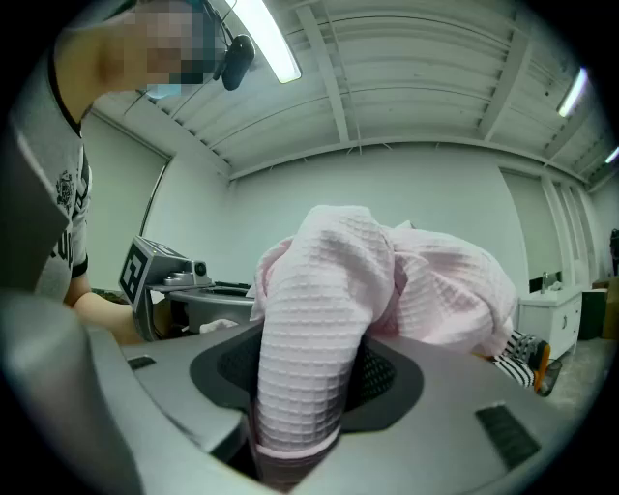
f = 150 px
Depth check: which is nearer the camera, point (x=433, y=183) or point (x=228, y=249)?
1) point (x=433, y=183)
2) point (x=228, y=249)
1

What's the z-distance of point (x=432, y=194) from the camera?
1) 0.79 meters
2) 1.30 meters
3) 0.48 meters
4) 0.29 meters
2

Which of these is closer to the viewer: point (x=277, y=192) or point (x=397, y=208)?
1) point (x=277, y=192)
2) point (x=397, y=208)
2

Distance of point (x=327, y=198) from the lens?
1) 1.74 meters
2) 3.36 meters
1

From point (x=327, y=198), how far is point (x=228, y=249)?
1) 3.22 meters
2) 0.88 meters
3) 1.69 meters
3

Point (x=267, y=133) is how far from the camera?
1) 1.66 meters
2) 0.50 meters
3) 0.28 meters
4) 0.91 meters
1

